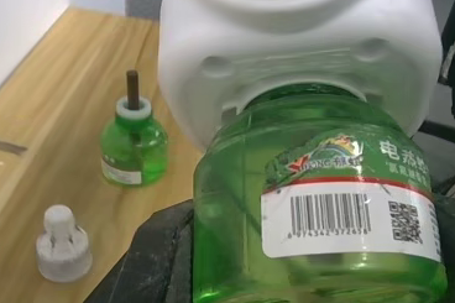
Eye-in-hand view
Any idea how wide the small white cap is? Use a full sentence.
The width across the small white cap works out to 25 mm.
Identify whichever of the small white cap and the wick lies farther from the camera. Use a full sentence.
Between the small white cap and the wick, the greater distance from the camera belongs to the wick.
